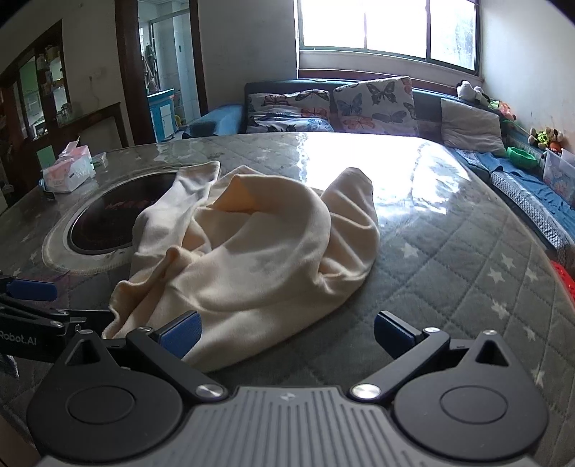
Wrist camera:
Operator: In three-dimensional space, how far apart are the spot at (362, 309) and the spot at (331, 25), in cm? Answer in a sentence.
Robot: The spot at (362, 309) and the spot at (331, 25) sit about 297.2 cm from each other.
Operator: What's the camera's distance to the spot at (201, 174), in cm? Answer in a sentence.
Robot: Measured from the camera, the spot at (201, 174) is 44.0 cm away.
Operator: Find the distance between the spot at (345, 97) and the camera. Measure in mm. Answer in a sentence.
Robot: Relative to the camera, the spot at (345, 97) sits at a depth of 1701 mm.
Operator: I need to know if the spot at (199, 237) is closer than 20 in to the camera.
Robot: Yes.
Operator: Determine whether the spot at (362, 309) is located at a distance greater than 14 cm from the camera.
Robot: Yes.
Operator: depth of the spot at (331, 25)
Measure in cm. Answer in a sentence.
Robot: The estimated depth of the spot at (331, 25) from the camera is 200.1 cm.
